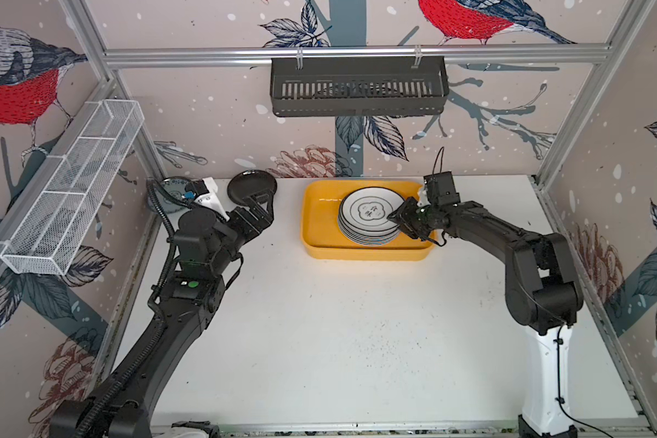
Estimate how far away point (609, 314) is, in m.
0.983
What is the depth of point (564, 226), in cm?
116.7
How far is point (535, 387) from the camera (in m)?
0.638
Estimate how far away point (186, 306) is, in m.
0.569
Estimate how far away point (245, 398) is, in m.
0.829
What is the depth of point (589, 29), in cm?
92.1
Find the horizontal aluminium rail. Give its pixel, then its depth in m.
(272, 51), 0.956 m
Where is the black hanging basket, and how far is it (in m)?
(331, 86), 1.076 m
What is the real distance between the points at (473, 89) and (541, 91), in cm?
17.8
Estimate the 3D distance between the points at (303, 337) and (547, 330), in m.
0.510
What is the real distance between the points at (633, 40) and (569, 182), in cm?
44.6
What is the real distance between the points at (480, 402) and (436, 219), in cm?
39.1
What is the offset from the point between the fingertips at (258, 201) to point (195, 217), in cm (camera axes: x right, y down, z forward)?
-6.4, 3.2, -18.8
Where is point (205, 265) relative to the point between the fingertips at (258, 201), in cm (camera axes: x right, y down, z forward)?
-4.7, 10.4, -19.3
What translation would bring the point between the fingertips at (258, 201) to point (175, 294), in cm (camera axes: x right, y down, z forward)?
-8.5, 14.6, -21.1
